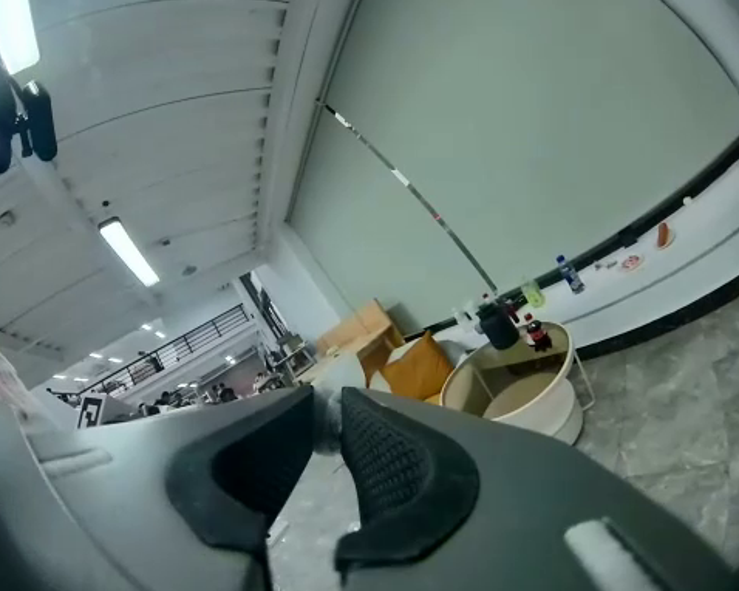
1. The point at (436, 389) and the point at (501, 122): which one is nearer to the camera?
the point at (501, 122)
2. If you measured straight from the point at (436, 389) to the point at (464, 308) with a ruler, what would you get?
0.6 metres
3. What's the 3D distance the point at (255, 118) to the point at (265, 263)?
2.6 metres
